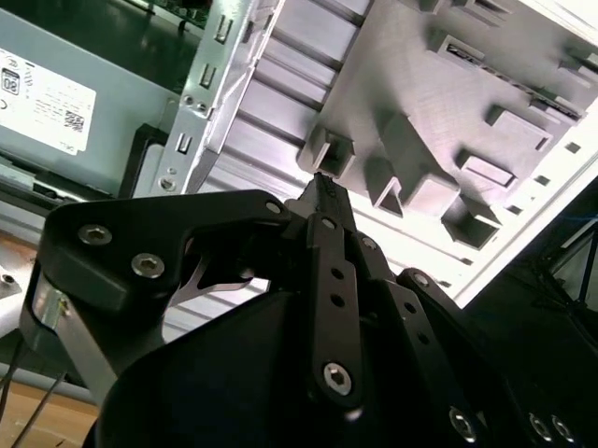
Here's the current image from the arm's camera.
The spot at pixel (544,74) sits 13 inches from the camera.
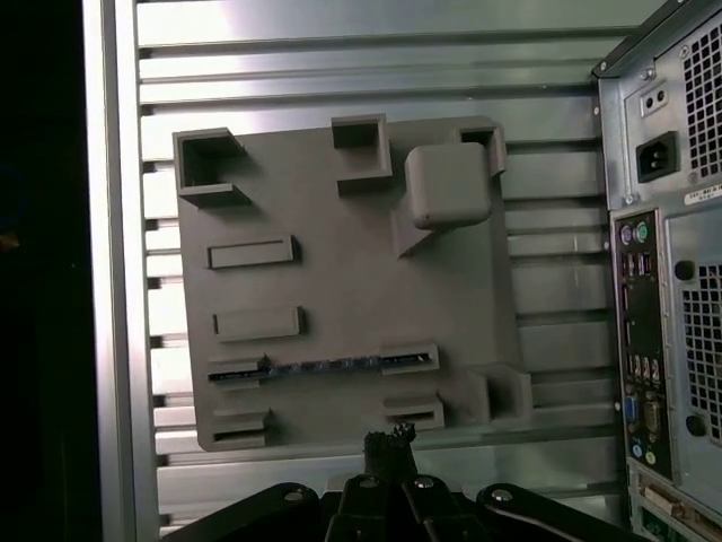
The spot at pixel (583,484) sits 12 inches from the camera.
